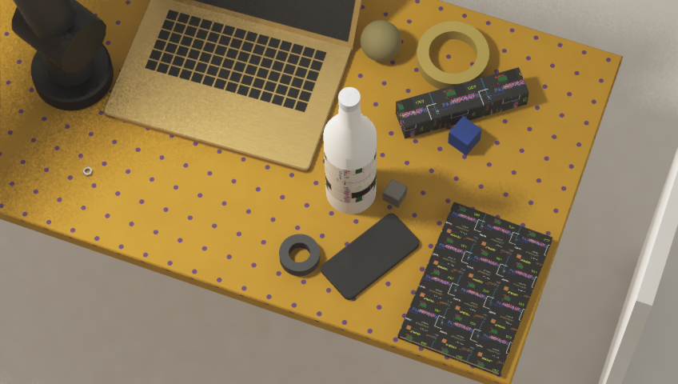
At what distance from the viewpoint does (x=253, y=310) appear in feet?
11.155

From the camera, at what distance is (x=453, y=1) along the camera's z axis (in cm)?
369.0

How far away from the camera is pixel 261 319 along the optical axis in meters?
3.392

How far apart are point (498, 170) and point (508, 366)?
0.316 metres

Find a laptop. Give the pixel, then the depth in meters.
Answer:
[238, 74], 2.774 meters

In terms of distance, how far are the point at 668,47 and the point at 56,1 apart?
1547mm

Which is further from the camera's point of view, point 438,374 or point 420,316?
point 438,374

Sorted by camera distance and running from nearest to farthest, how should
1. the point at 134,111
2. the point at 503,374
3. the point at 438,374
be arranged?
the point at 503,374
the point at 134,111
the point at 438,374

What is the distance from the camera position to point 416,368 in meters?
3.345

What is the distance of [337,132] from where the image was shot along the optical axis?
2.492m

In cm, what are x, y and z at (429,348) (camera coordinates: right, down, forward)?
(13.2, 22.8, 258.6)

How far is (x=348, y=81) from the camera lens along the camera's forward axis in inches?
109.48

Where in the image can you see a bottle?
(350, 156)

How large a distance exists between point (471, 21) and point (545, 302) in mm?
773

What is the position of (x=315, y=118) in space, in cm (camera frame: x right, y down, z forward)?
(-3.6, -11.3, 274.0)

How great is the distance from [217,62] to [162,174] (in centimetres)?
20.3

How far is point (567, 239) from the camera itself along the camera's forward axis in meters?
3.455

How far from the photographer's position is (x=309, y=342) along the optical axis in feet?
11.058
